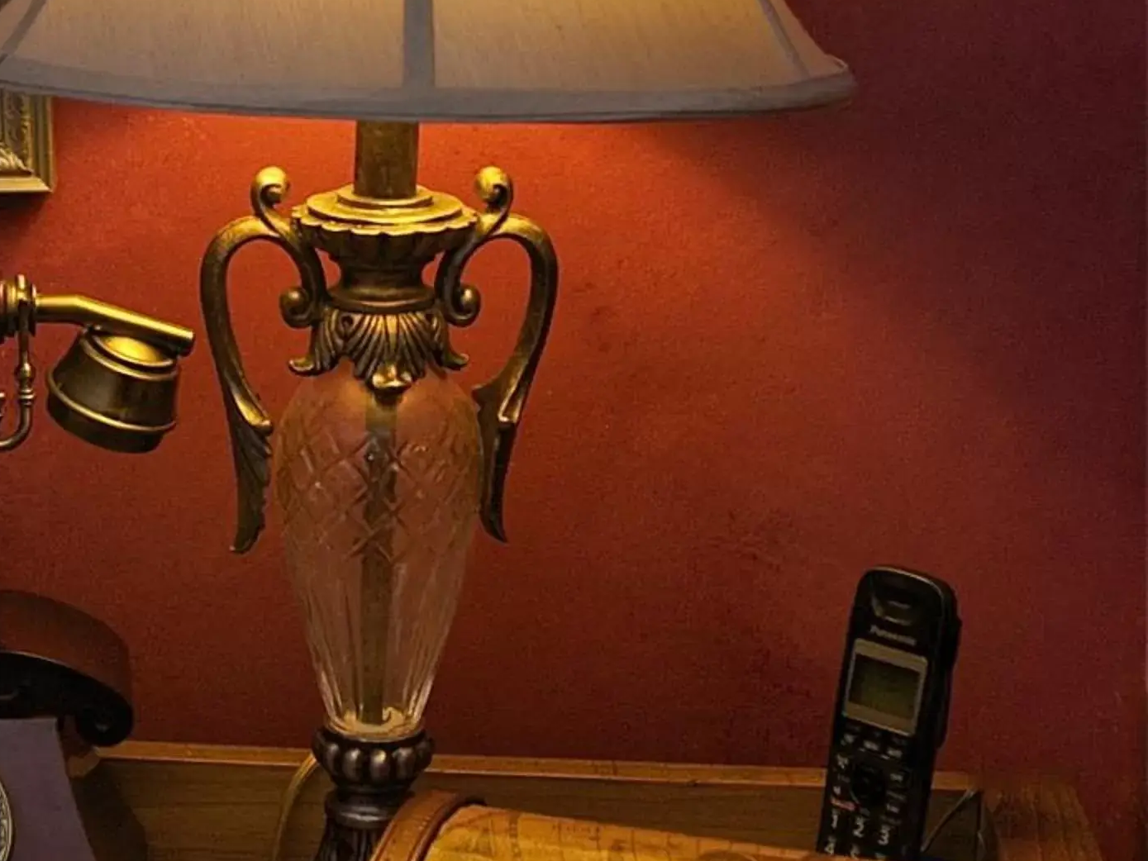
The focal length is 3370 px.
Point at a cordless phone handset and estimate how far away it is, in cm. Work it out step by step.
Location: (888, 717)
Edge pixels: (866, 858), (911, 571)
Apparent size = sqrt((911 - 866)^2 + (858 - 571)^2) = 291 px
Real size ≈ 12.1 cm
Distance from the camera = focal length * real size / apparent size = 3370 * 12.1 / 291 = 140.1 cm
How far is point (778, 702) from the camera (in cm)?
165.4
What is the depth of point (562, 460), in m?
1.647
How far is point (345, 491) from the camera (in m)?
1.425
